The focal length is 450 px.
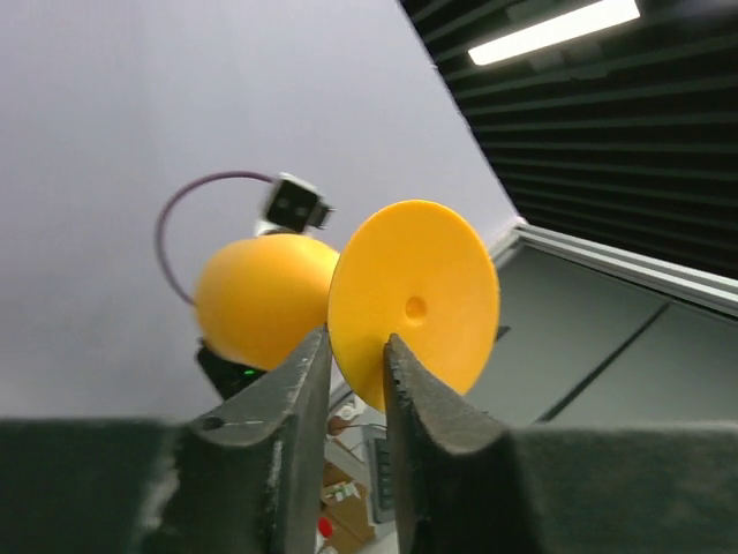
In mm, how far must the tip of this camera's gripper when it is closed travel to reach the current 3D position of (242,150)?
656

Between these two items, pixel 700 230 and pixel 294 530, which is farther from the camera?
pixel 700 230

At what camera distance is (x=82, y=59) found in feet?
2.122

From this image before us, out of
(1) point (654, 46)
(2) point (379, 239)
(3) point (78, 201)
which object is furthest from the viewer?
(1) point (654, 46)

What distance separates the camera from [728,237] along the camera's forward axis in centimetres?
297.0

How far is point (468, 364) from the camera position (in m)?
0.154

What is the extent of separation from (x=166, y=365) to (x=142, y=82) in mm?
475

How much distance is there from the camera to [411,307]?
147 millimetres

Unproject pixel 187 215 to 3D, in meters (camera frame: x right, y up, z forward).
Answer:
(-0.286, 0.107, 0.744)

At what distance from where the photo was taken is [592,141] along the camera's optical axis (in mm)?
3342

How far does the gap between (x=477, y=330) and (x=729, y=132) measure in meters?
3.144

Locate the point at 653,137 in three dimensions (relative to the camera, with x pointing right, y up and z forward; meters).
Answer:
(1.884, 0.915, 2.873)

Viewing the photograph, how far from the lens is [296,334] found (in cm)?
23.1

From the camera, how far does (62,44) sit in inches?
25.05

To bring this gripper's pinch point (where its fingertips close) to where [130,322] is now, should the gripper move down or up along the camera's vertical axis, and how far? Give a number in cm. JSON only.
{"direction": "down", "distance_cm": 5.5}

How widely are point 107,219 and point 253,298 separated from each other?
60.6 centimetres

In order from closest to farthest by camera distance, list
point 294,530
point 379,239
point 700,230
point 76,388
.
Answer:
1. point 294,530
2. point 379,239
3. point 76,388
4. point 700,230

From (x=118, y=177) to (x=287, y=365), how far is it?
0.721 metres

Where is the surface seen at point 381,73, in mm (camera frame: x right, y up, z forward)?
(35, 347, 756)

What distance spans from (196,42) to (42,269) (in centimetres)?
43.5

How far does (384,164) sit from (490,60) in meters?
3.069

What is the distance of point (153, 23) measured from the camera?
0.653 metres

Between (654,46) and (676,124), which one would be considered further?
(676,124)

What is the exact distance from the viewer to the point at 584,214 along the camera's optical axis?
13.118 ft

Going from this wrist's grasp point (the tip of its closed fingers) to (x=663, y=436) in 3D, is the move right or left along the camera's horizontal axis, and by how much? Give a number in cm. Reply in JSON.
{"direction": "right", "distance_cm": 2.4}

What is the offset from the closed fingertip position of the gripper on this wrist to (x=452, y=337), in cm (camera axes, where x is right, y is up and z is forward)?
(3.3, 0.0, 0.2)

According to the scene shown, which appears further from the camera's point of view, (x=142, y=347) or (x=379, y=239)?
(x=142, y=347)
